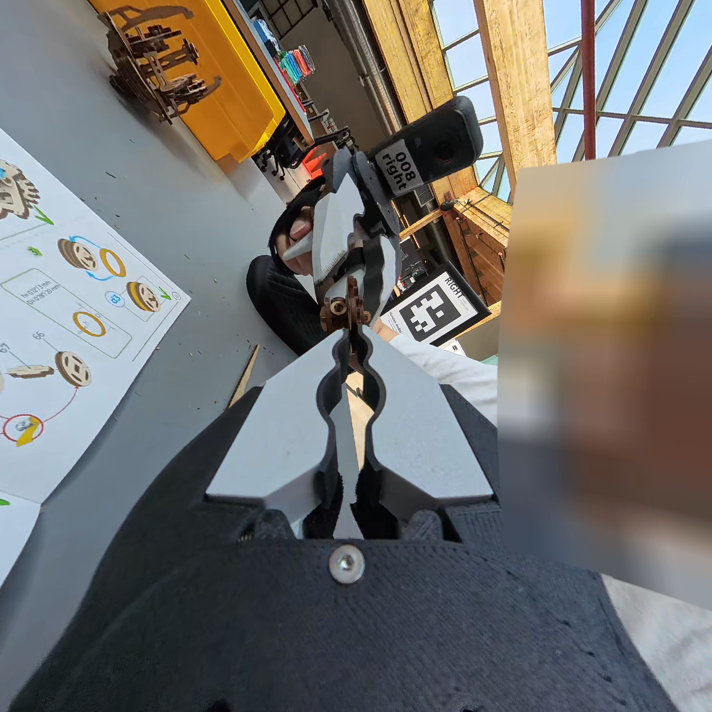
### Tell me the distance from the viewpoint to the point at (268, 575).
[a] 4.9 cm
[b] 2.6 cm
[a] 4.9 cm

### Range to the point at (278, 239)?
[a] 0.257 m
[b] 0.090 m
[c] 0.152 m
[a] 0.257 m

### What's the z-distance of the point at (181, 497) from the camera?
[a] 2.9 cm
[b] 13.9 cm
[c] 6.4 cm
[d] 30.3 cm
[c] 6.4 cm

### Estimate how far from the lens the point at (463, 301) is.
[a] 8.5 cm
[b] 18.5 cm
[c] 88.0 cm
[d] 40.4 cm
[c] 88.0 cm

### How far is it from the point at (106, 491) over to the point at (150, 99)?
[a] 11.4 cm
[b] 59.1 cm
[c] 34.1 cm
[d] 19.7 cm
[c] 34.1 cm

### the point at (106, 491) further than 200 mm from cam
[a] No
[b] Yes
[a] No

